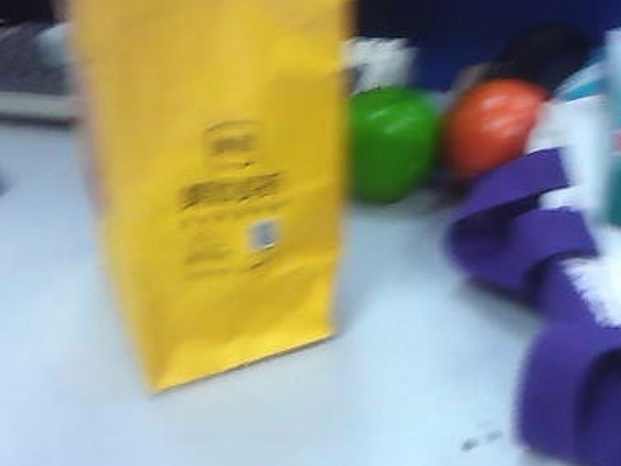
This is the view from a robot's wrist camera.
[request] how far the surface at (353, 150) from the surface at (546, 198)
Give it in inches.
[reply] approximately 6.1 in
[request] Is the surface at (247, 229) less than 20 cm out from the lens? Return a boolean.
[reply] false
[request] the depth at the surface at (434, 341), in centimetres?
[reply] approximately 39.2 cm
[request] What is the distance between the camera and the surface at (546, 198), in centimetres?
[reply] approximately 38.4 cm
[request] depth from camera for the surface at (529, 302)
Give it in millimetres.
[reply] approximately 417 mm
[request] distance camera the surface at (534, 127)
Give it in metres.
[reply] approximately 0.467 m
